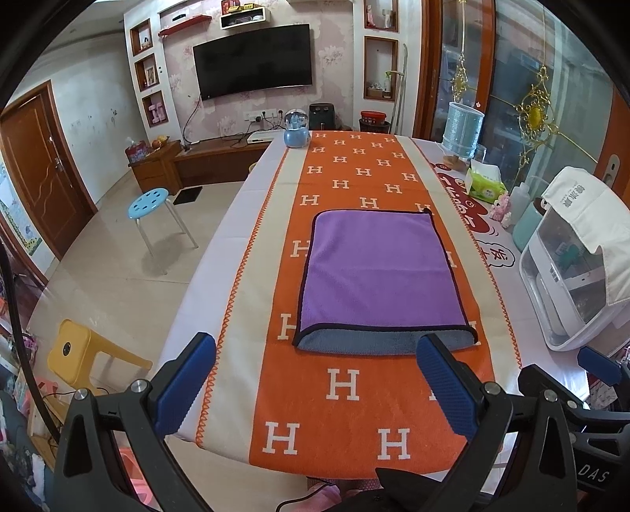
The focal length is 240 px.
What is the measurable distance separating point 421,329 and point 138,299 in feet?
5.624

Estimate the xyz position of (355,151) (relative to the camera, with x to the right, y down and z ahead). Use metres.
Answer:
(0.156, -0.427, 0.822)

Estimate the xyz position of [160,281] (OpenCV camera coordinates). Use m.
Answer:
(-1.071, 0.102, 1.447)

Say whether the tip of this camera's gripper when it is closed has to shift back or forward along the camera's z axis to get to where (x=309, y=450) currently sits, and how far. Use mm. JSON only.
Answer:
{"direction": "forward", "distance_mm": 119}

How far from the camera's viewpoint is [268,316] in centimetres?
39.1

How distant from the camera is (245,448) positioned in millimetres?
249

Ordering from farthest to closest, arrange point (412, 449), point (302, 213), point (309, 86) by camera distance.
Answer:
point (309, 86), point (302, 213), point (412, 449)

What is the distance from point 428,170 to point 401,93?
154.4cm

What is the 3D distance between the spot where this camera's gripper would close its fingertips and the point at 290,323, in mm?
260

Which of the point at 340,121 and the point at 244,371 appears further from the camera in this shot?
the point at 340,121

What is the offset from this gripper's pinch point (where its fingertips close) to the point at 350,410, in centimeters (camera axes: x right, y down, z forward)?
(5.0, 16.1, 15.6)

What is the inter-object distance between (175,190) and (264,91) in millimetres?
1366

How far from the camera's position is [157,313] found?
1285 millimetres

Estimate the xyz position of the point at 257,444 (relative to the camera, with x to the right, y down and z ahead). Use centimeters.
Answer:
(-7.5, 23.7, 25.5)

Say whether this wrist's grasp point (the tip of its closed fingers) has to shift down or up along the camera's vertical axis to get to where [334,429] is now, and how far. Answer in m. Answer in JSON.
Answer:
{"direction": "down", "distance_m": 0.182}

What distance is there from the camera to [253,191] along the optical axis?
650 millimetres

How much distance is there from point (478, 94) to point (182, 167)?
2529mm

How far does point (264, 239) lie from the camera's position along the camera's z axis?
0.514m

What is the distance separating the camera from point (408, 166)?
0.746m

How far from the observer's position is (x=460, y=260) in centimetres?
45.6

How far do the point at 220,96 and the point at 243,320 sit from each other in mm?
2397

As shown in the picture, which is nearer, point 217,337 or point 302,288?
point 217,337

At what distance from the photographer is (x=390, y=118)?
1.842 meters

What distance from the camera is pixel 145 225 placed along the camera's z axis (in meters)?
1.883

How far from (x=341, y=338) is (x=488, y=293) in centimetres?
32.3

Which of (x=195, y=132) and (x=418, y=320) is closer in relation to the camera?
(x=418, y=320)

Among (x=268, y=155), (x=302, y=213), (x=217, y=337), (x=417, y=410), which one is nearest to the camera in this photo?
(x=417, y=410)
